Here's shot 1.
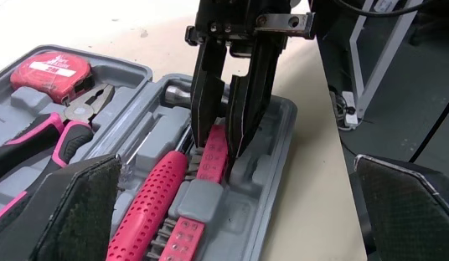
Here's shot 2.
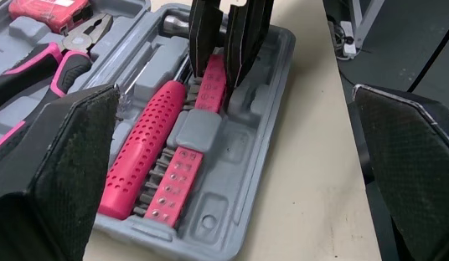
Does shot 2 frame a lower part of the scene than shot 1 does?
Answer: Yes.
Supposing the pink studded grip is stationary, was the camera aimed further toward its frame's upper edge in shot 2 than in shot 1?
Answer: No.
